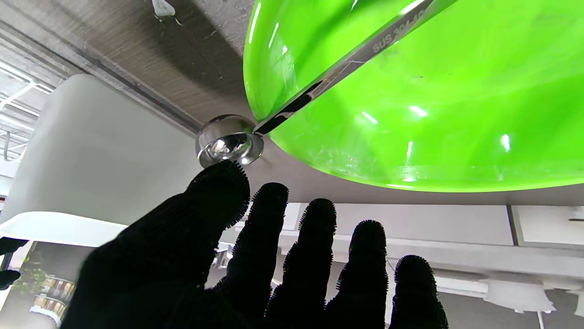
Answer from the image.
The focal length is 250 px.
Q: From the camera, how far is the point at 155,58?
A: about 16.2 cm
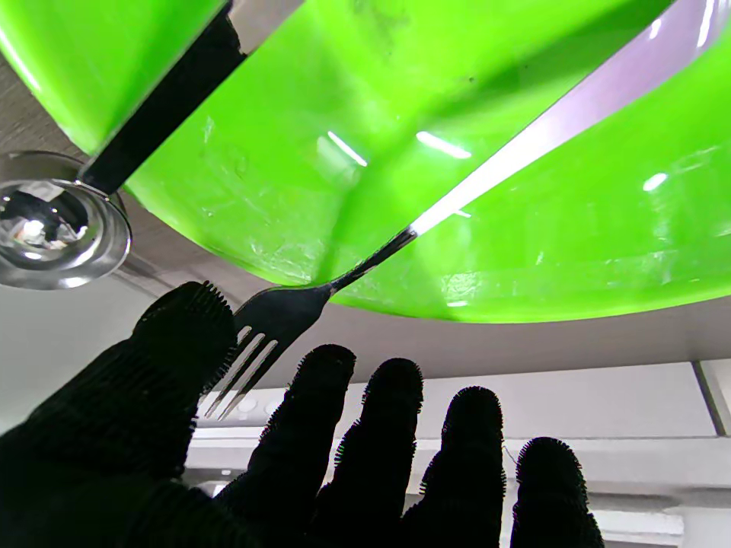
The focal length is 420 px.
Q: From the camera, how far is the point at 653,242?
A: about 12.1 cm
